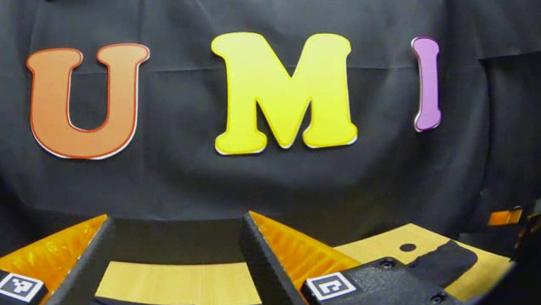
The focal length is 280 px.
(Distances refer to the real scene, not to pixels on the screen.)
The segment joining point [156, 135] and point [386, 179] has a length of 58 cm.
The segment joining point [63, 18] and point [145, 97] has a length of 36 cm.
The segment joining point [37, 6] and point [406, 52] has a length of 106 cm.
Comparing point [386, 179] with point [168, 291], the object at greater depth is point [386, 179].
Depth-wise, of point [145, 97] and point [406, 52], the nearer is point [145, 97].
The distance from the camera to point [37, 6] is 43 cm.
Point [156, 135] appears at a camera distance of 52 cm.
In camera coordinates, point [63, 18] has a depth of 46 cm.
